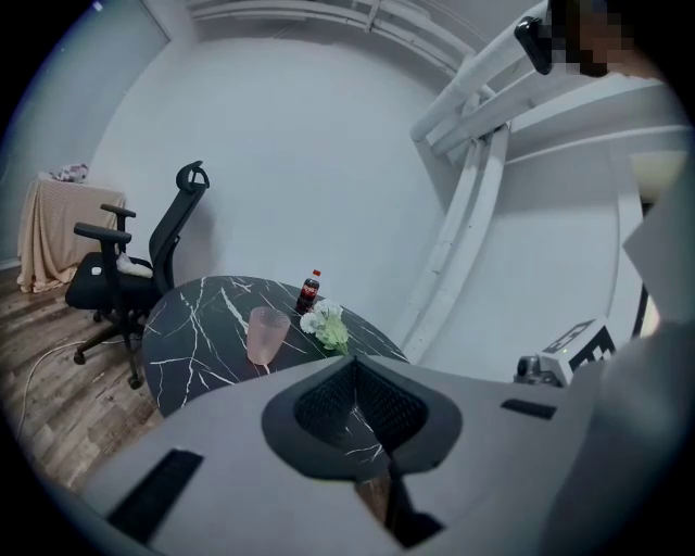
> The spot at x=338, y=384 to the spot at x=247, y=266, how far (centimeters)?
Best guess: 109.4 centimeters.
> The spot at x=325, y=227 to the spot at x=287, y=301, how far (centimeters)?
Best guess: 55.0 centimeters.
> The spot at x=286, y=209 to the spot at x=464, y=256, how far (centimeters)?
Best guess: 98.5 centimeters.
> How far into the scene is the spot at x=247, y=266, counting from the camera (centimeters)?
I'd estimate 95.2 centimeters.
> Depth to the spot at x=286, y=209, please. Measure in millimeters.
Depth: 927 millimeters.
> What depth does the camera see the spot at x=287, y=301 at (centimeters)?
Its depth is about 62.1 centimeters.
